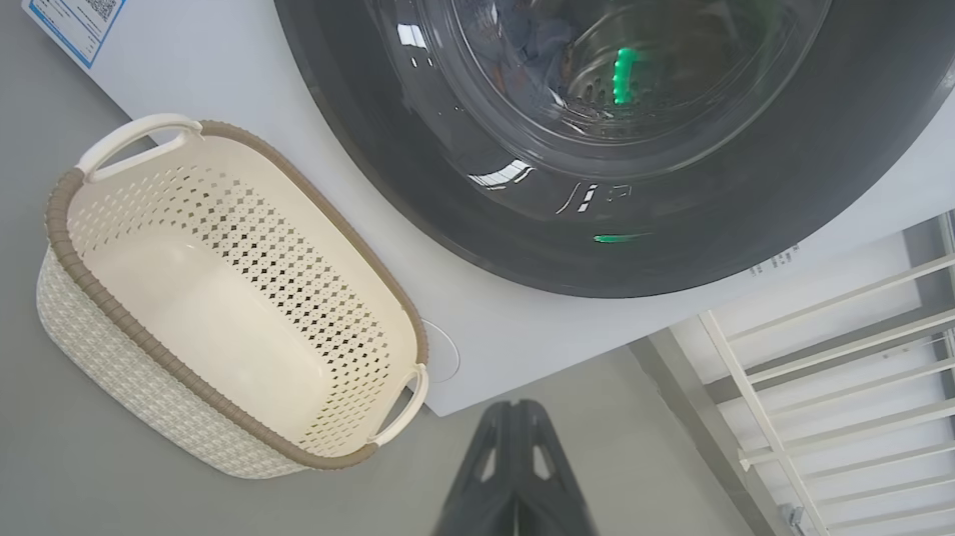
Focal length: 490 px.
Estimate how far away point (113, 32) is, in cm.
40.4
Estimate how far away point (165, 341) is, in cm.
43.4
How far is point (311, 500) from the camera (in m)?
0.488
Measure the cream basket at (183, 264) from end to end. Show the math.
Physical size ≈ 28.2 cm
Edges: (79, 164), (375, 448)
Size in pixels = sqrt((375 - 79)^2 + (448 - 164)^2) = 410 px
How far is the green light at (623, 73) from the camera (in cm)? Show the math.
Physical size ≈ 4.5 cm
Edges: (619, 104), (628, 47)
Size in pixels = sqrt((628 - 619)^2 + (104 - 47)^2) = 58 px
Depth = focal length * physical size / size in pixels = 490 * 4.5 / 58 = 38.0 cm
